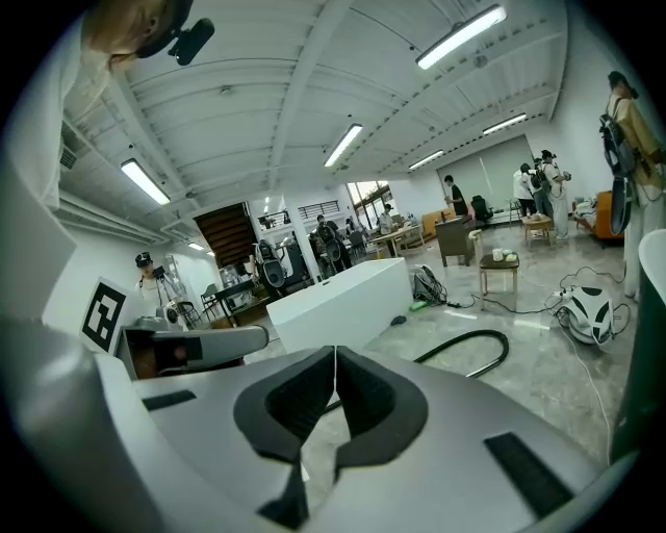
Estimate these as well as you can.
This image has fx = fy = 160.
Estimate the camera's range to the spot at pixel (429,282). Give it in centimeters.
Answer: 159.5
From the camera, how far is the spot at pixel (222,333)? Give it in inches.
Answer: 4.2
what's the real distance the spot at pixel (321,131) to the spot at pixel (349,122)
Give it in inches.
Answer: 20.5
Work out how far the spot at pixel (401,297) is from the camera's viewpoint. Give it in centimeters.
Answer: 159.8
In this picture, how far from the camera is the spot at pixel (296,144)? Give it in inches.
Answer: 94.1
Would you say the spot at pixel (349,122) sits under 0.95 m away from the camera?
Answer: No
